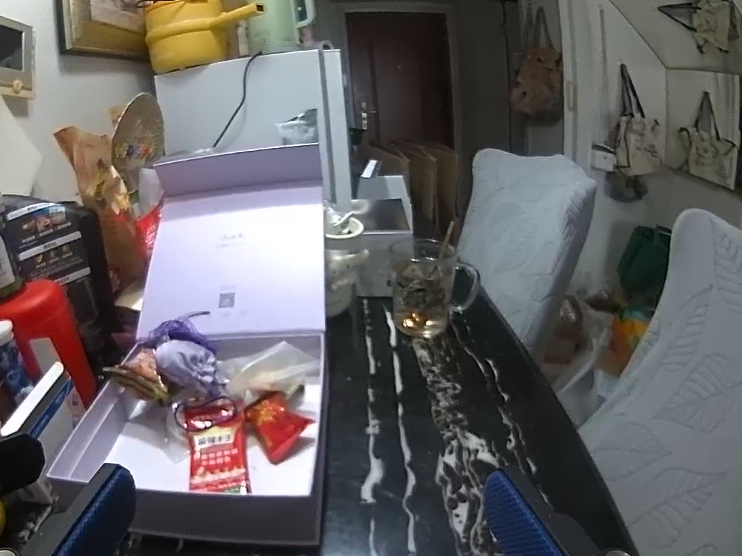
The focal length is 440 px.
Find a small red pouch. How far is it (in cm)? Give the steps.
Pixel: (277, 423)
Edges: (258, 441), (289, 404)
Span in the image = √((289 − 258)² + (441 − 404)²) = 48 px
Real span ≈ 4.4 cm
Depth = focal length × real span / span in the image = 440 × 4.4 / 48 = 40.3 cm
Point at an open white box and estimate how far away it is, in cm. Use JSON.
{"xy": [94, 430], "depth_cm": 37.7}
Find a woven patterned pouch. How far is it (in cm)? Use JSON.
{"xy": [140, 374], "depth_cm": 40.8}
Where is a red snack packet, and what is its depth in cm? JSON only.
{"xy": [218, 452], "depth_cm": 37.0}
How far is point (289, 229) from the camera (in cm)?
51.5
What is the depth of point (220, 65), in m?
0.955
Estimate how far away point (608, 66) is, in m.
1.329
